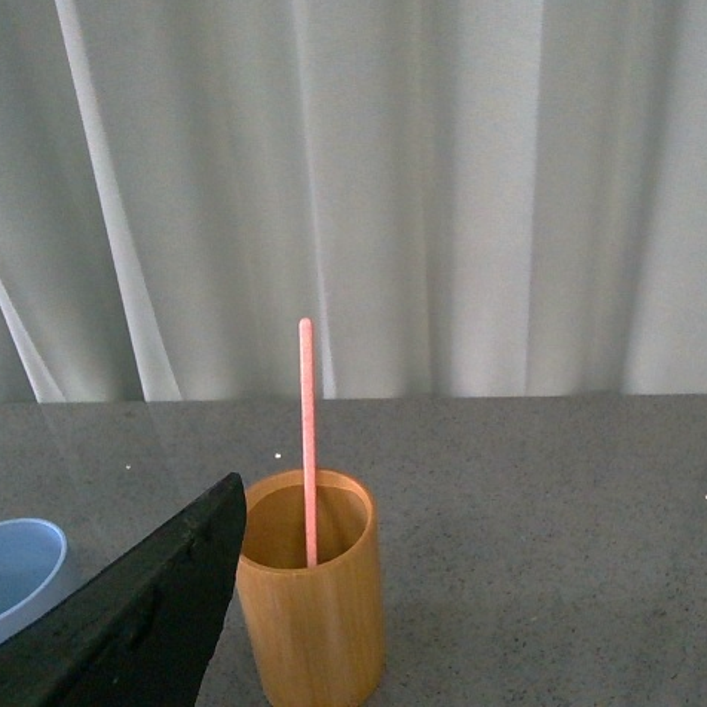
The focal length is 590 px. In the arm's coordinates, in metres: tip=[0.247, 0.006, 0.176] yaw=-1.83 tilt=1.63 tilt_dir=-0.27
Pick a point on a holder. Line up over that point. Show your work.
Holder: at (312, 611)
Going straight down, the gripper lands: below the picture
Offset right in the picture ≈ -0.071 m
Offset up in the picture ≈ 0.128 m
Picture right, in the arm's axes = (cos(yaw), sin(yaw)) = (cos(-1.83), sin(-1.83)) = (-0.256, -0.967)
Picture up, in the arm's axes = (-sin(yaw), cos(yaw)) = (0.967, -0.256)
Move = offset right × picture right + offset up × picture up = -0.071 × (-0.256, -0.967) + 0.128 × (0.967, -0.256) = (0.142, 0.036) m
New position = tip + move = (0.247, 0.006) + (0.142, 0.036) = (0.389, 0.042) m
Distance to move = √(0.142² + 0.036²) = 0.146 m
Already lined up (within 0.02 m)? 0.146 ≥ 0.02, so no
